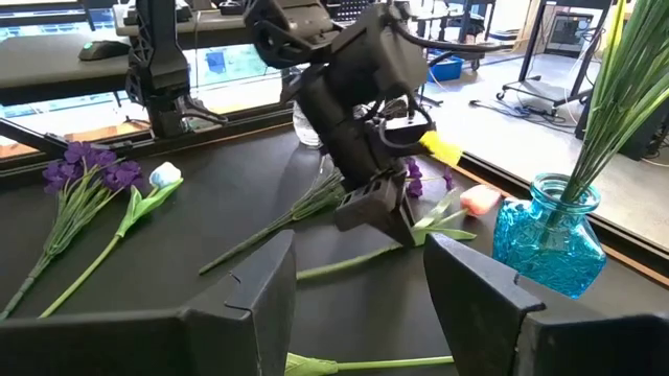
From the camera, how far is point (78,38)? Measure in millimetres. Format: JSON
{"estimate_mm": 1046}

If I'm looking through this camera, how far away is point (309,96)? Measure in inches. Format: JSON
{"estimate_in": 12.2}

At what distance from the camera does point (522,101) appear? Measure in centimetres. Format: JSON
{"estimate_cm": 329.2}

